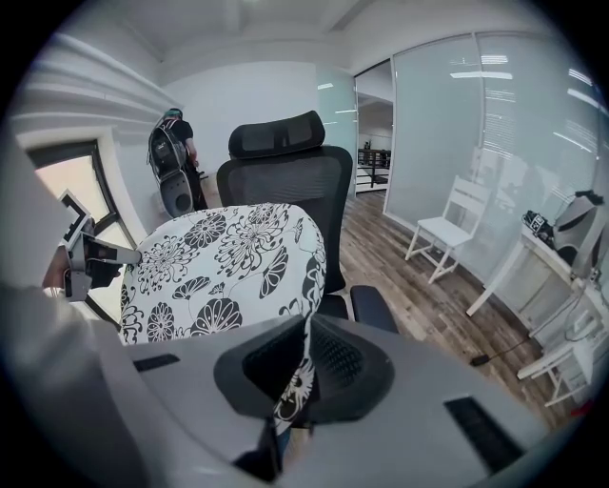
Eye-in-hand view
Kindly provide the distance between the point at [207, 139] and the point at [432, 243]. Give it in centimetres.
311.0 centimetres

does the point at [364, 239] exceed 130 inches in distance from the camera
No

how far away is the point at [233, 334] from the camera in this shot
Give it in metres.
0.068 metres

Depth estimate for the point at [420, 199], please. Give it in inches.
55.7 inches

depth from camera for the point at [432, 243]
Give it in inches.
50.0 inches

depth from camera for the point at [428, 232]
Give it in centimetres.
92.6 centimetres

